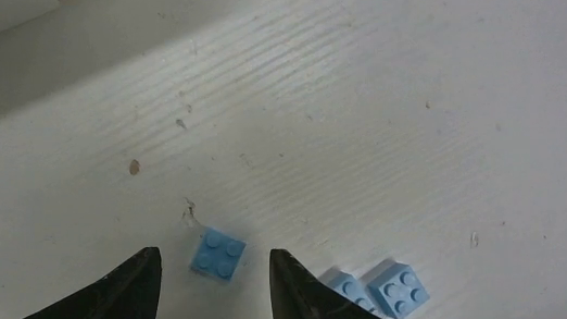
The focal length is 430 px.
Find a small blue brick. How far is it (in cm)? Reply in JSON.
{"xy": [218, 254], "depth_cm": 15.9}
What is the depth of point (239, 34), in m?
0.169
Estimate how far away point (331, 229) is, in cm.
17.1
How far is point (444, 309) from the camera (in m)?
0.176
